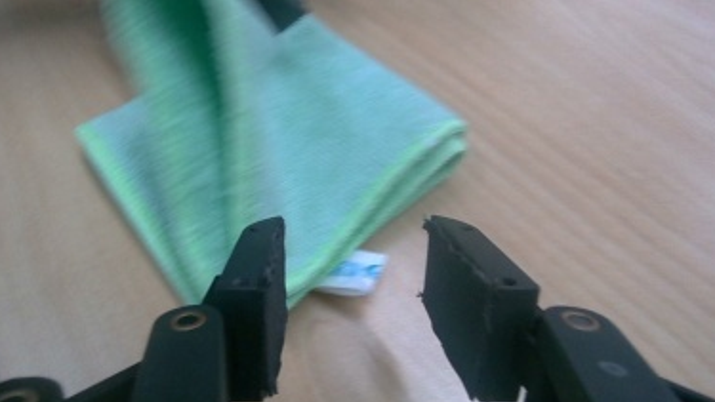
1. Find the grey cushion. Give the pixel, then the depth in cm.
no grey cushion visible
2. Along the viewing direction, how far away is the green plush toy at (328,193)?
not in frame
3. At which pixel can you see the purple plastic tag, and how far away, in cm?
purple plastic tag not visible
